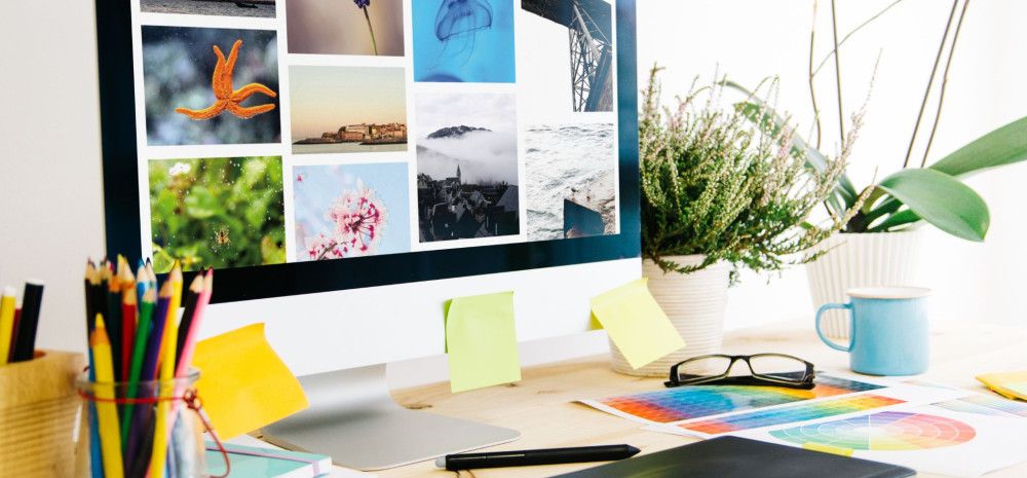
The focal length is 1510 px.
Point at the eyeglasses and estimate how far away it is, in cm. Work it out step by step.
Location: (756, 369)
Edges: (671, 371), (814, 373)
Apparent size = √((814 − 671)² + (373 − 371)²) = 143 px
True size ≈ 13.6 cm
Depth = focal length × true size / apparent size = 1510 × 13.6 / 143 = 143.6 cm
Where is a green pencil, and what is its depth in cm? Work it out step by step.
Location: (138, 359)
Edges: (121, 447), (150, 289)
Apparent size = √((150 − 121)² + (447 − 289)²) = 161 px
True size ≈ 10.0 cm
Depth = focal length × true size / apparent size = 1510 × 10.0 / 161 = 93.8 cm
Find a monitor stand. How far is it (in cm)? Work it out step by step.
Location: (373, 424)
Edges: (264, 428), (517, 438)
Apparent size = √((517 − 264)² + (438 − 428)²) = 253 px
True size ≈ 20.3 cm
Depth = focal length × true size / apparent size = 1510 × 20.3 / 253 = 121.2 cm
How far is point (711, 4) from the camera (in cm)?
181.0
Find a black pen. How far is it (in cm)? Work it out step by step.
Location: (536, 457)
Edges: (435, 464), (639, 449)
Apparent size = √((639 − 435)² + (464 − 449)²) = 205 px
True size ≈ 15.1 cm
Depth = focal length × true size / apparent size = 1510 × 15.1 / 205 = 111.2 cm
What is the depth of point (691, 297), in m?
1.441
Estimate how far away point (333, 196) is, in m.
1.122
